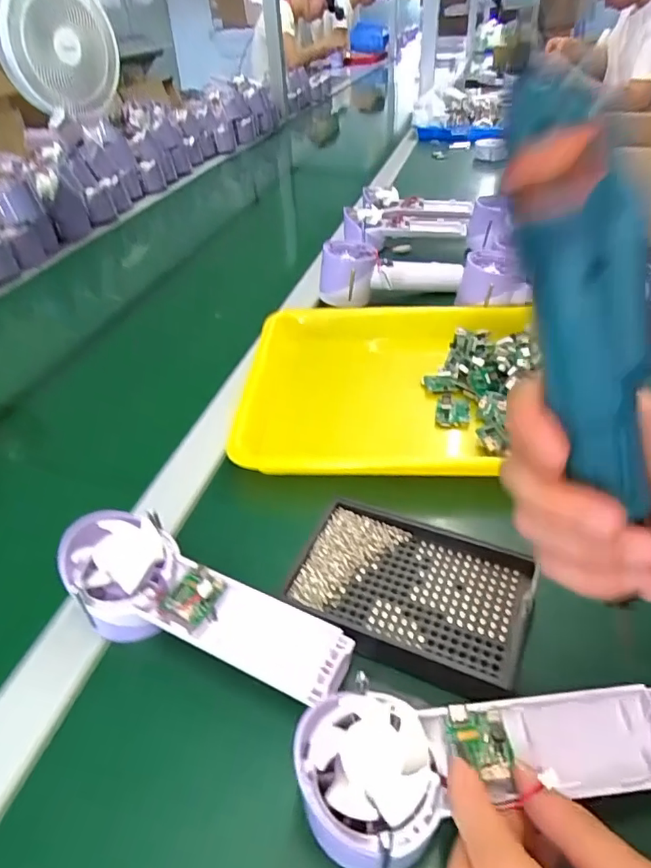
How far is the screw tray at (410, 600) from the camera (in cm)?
32.8
